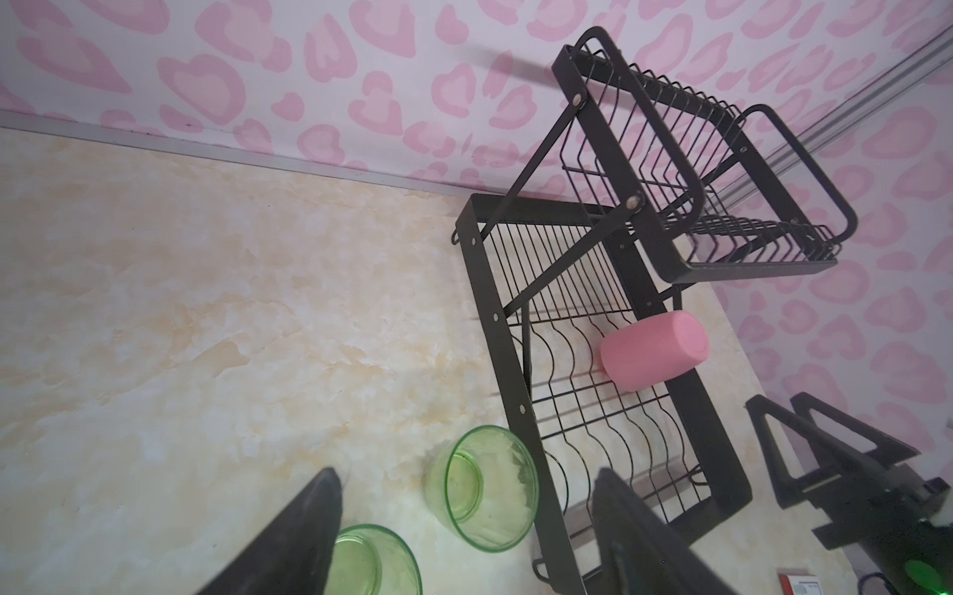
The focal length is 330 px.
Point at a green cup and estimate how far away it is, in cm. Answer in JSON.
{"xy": [481, 482], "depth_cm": 33.9}
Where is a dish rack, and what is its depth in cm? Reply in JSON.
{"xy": [597, 418], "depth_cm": 42.1}
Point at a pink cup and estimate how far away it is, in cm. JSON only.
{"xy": [650, 352], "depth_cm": 39.4}
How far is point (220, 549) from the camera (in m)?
0.253
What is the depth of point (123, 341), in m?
0.281
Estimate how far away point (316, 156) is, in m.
0.449
